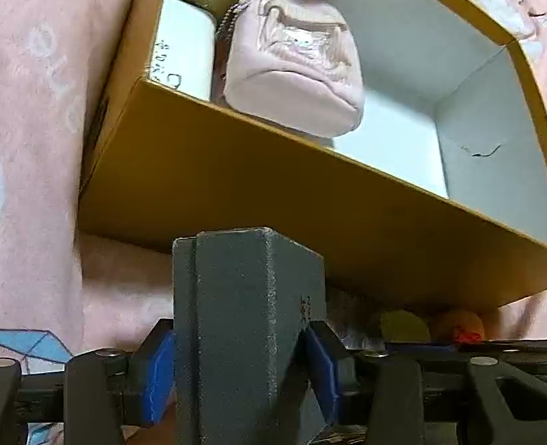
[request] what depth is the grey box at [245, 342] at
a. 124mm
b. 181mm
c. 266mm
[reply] a. 124mm
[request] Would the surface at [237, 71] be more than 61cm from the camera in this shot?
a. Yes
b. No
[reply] b. No
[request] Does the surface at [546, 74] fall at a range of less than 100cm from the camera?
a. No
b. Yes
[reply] b. Yes
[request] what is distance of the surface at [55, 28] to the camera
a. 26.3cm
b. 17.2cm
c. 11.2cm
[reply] b. 17.2cm
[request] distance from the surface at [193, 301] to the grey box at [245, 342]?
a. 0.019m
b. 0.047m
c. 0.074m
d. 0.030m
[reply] a. 0.019m
